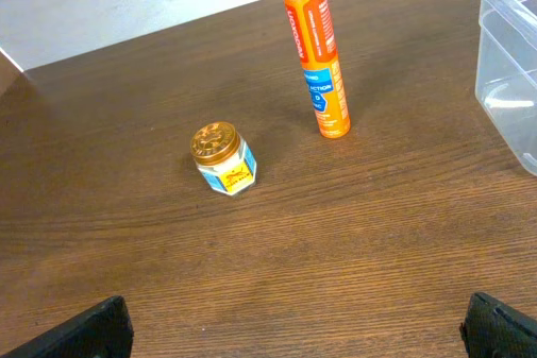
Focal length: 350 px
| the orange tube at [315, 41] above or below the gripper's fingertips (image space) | above |
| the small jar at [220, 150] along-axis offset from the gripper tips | 17.8 cm |
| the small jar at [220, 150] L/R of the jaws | left |
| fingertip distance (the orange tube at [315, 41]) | 19.7 cm |
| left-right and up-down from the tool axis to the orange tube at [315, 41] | 1.0 cm right, 6.1 cm up |
